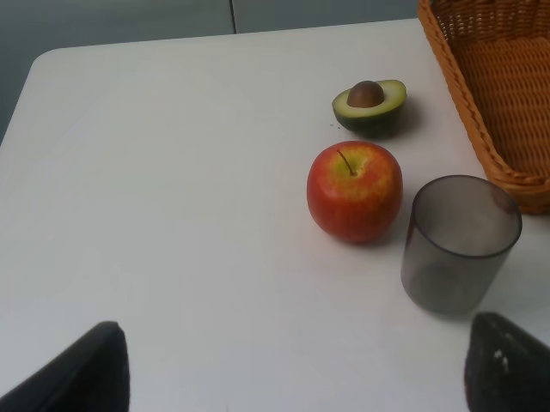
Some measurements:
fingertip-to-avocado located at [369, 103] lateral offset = right 85 mm
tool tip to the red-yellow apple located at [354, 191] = 284 mm
